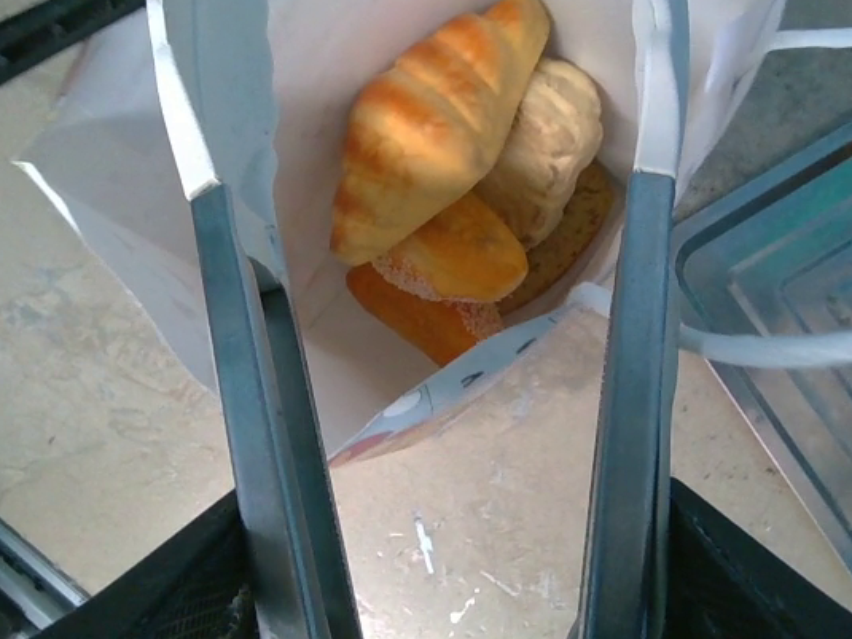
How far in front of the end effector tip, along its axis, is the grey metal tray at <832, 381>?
Roughly 0.248 m.
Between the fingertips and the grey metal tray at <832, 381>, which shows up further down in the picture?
The fingertips.
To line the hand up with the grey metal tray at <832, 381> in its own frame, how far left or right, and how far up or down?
0.232 m to the right / 0.150 m down.
